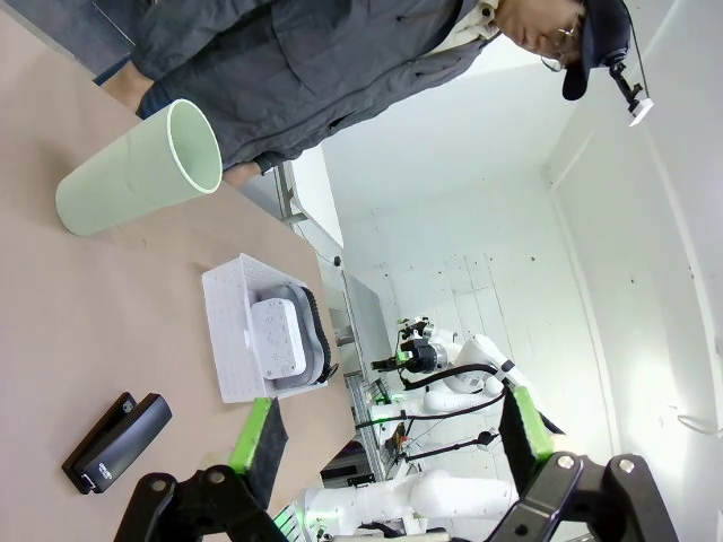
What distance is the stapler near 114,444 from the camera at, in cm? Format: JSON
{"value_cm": 27.2}
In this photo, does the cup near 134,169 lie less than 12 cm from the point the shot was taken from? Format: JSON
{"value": false}
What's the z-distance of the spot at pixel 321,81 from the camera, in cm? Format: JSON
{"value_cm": 62.4}
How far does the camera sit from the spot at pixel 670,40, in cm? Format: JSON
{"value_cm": 135.1}
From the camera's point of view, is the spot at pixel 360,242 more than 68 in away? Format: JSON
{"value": true}
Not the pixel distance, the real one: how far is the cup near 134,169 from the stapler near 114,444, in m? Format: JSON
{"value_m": 0.225}
